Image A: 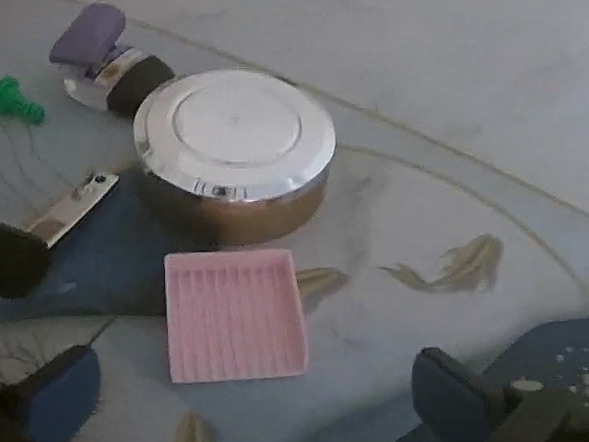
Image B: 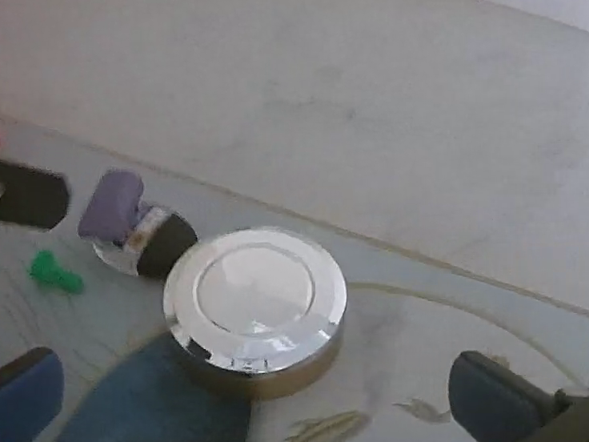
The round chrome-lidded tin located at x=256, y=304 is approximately 3.0 inches in width.
